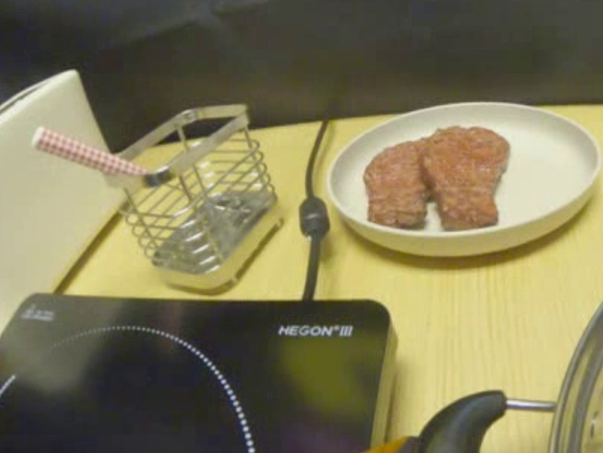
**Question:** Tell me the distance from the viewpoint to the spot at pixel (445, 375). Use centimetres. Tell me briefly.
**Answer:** The spot at pixel (445, 375) is at a depth of 23.4 cm.

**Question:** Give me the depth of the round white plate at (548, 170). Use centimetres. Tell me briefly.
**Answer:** In camera coordinates, the round white plate at (548, 170) has a depth of 35.0 cm.

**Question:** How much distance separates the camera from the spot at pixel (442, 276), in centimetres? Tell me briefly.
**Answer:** The spot at pixel (442, 276) has a depth from the camera of 30.0 cm.

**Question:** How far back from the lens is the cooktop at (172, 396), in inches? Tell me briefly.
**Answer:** The cooktop at (172, 396) appears at a camera distance of 8.2 in.

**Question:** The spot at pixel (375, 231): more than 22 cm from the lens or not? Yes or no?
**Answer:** Yes.

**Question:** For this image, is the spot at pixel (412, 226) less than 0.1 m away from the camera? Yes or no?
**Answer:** No.

